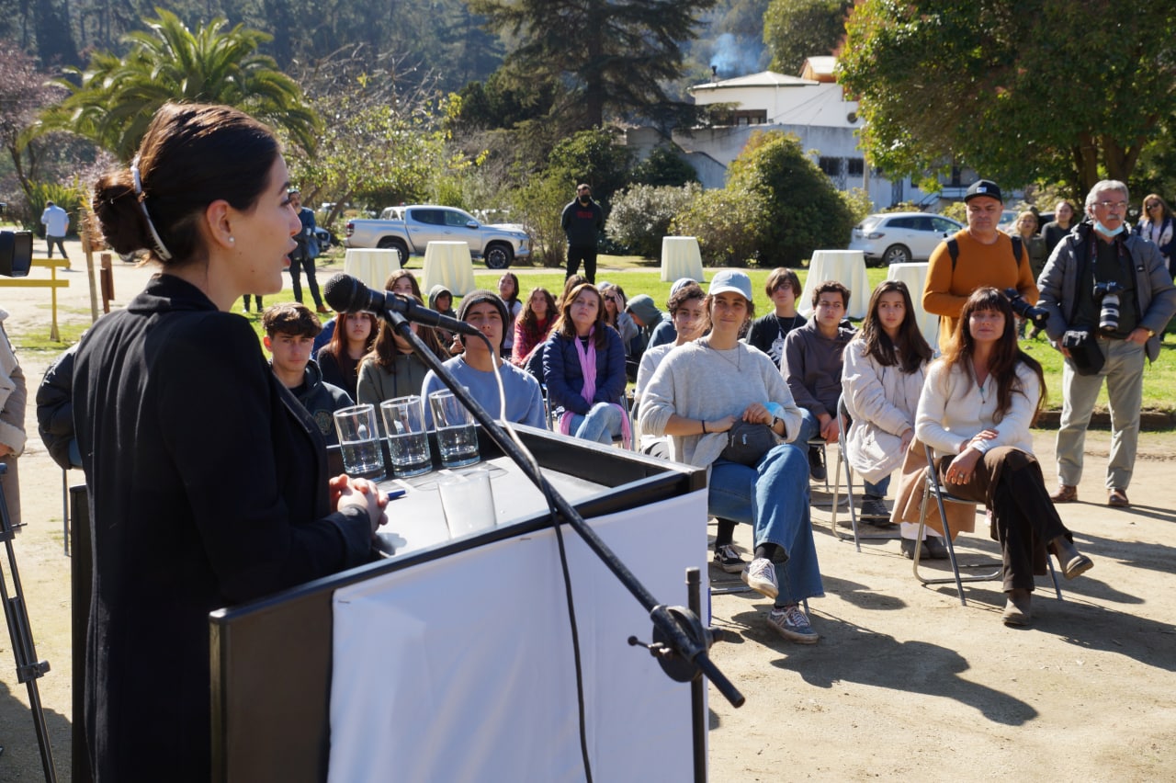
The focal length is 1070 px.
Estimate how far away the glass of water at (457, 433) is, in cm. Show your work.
Opposite edges: (446, 389), (463, 466)
Actual span ≈ 19.9 cm
Span in pixels = √((463 − 446)² + (466 − 389)²) = 79 px
Depth = focal length × actual span ÷ span in pixels = 1070 × 19.9 ÷ 79 = 269.5 cm
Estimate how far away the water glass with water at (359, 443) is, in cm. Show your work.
Opposite edges: (360, 404), (374, 482)
Actual span ≈ 19.0 cm
Span in pixels = √((374 − 360)² + (482 − 404)²) = 79 px
Depth = focal length × actual span ÷ span in pixels = 1070 × 19.0 ÷ 79 = 257.3 cm
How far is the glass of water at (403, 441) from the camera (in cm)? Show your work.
Opposite edges: (399, 397), (414, 476)
Actual span ≈ 19.9 cm
Span in pixels = √((414 − 399)² + (476 − 397)²) = 80 px
Depth = focal length × actual span ÷ span in pixels = 1070 × 19.9 ÷ 80 = 266.2 cm
